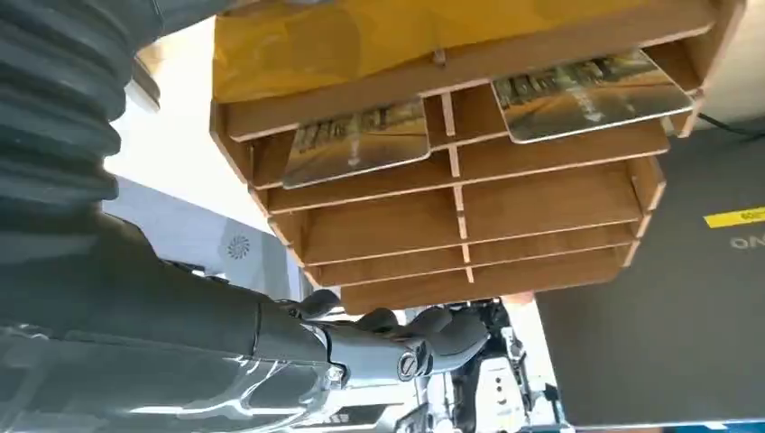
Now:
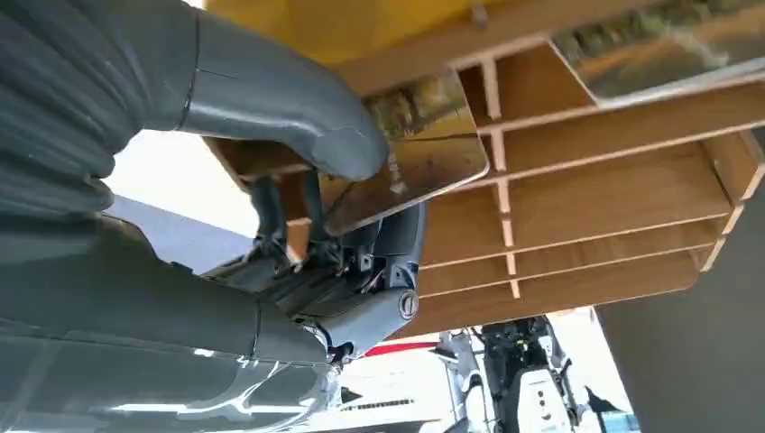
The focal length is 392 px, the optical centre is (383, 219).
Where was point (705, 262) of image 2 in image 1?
[625, 259]
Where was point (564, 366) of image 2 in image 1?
[522, 356]
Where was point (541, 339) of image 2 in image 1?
[503, 329]
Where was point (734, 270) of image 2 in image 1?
[652, 268]
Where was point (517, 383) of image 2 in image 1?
[477, 369]
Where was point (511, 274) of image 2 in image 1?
[466, 262]
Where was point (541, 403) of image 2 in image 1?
[498, 389]
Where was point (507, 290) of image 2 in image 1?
[463, 275]
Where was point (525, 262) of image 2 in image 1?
[477, 253]
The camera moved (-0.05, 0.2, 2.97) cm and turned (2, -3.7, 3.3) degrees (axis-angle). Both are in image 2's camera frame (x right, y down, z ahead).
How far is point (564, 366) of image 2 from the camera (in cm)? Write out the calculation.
Match in image 1: (522, 356)
Lens distortion: small
With the camera's turn undone = (522, 356) rotated by (-2, 3.7, -3.3) degrees = (562, 366)
Disparity in x = 562 - 564 = -2 px, too small to triangulate
Depth by eye ≈ 203.1 cm
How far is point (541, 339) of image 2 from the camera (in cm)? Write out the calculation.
Match in image 1: (503, 329)
Lens distortion: small
With the camera's turn undone = (503, 329) rotated by (-2, 3.7, -3.3) degrees = (539, 339)
Disparity in x = 539 - 541 = -2 px, too small to triangulate
Depth by eye ≈ 199.5 cm
